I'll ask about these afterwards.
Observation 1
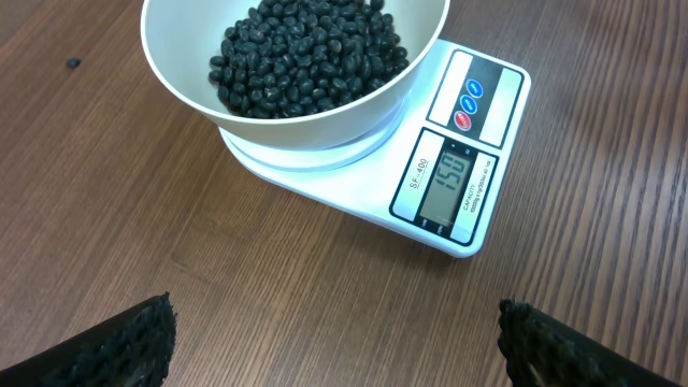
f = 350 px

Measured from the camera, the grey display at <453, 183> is 230 millimeters away.
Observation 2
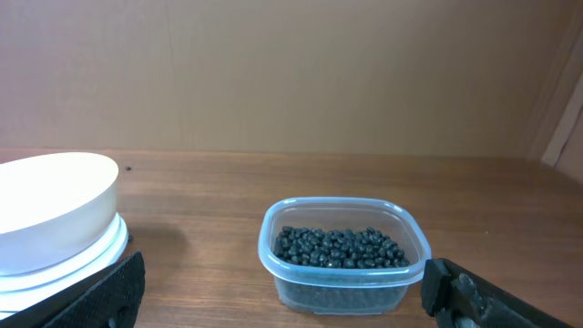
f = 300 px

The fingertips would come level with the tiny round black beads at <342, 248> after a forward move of 159 millimeters.
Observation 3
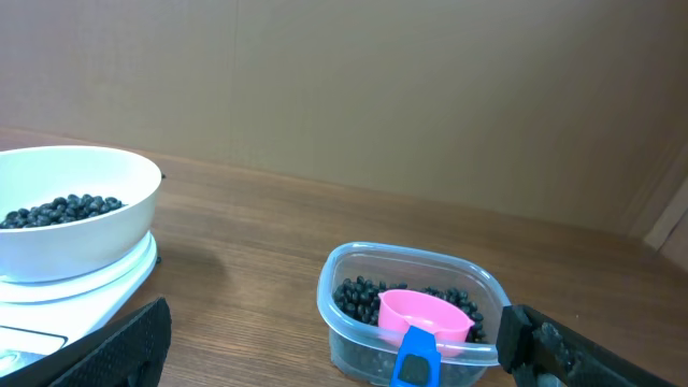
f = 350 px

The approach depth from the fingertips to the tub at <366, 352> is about 112 millimeters.
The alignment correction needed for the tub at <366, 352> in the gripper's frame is 18 millimeters to the right and 142 millimeters down.
